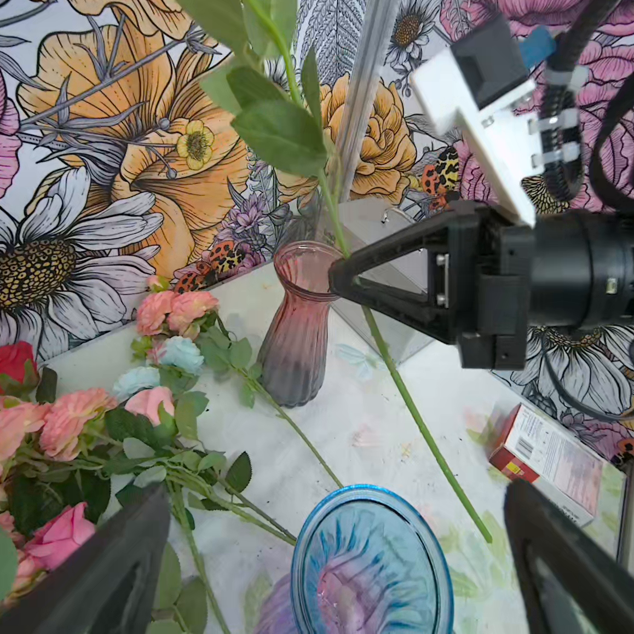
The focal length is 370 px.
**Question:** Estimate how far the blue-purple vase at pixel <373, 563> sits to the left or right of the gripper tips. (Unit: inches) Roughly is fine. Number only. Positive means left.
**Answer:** -1

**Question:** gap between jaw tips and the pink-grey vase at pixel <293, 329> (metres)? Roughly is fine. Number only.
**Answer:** 0.37

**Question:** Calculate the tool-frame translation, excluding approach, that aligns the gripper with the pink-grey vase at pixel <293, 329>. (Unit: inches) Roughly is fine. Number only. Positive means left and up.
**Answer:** (2, -6)

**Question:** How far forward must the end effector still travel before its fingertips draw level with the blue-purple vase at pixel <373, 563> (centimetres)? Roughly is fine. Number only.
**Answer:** 9

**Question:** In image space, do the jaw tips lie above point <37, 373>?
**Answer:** no

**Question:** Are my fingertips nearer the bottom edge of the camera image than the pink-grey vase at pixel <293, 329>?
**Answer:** yes

